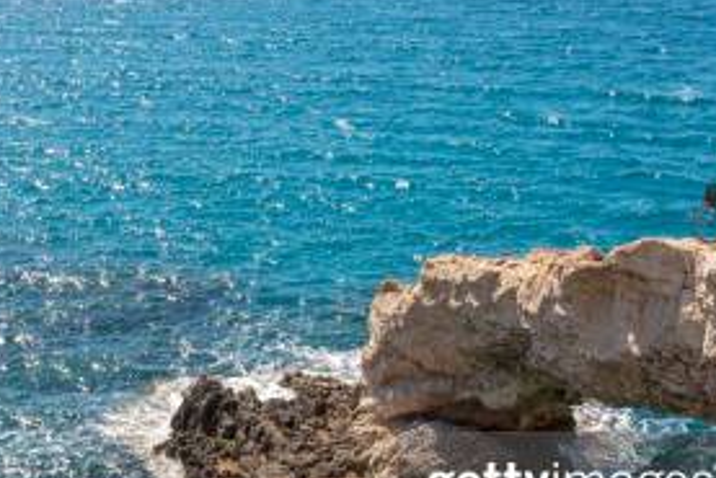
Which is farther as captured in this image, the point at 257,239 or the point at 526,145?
the point at 526,145

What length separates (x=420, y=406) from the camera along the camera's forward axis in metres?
31.6

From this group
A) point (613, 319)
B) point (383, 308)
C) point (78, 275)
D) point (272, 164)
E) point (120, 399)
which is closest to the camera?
point (613, 319)

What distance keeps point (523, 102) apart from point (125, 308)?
37.3m

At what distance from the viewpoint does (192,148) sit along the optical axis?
6774cm

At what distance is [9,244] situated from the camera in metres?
52.1

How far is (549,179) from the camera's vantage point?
61.8m

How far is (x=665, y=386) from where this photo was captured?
2598 centimetres

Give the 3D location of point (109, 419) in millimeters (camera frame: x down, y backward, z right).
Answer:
(5534, -37369, -7602)

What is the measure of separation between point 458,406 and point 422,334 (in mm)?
2151

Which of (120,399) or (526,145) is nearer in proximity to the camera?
(120,399)

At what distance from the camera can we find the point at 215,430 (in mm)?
34756

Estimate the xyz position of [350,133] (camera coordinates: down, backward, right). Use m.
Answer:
(-5.92, -70.61, -0.48)

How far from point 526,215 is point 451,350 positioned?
26.8 meters

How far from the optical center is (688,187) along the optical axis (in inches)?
2379

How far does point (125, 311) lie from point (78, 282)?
11.4 ft

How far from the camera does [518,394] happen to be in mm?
30550

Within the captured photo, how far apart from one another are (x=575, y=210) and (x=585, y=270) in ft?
102

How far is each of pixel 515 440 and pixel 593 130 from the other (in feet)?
135

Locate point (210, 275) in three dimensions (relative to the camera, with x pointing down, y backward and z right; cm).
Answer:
(144, -4949, -590)

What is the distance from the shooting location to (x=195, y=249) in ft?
171

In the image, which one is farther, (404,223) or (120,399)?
(404,223)

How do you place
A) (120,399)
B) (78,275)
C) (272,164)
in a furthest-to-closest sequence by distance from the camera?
1. (272,164)
2. (78,275)
3. (120,399)
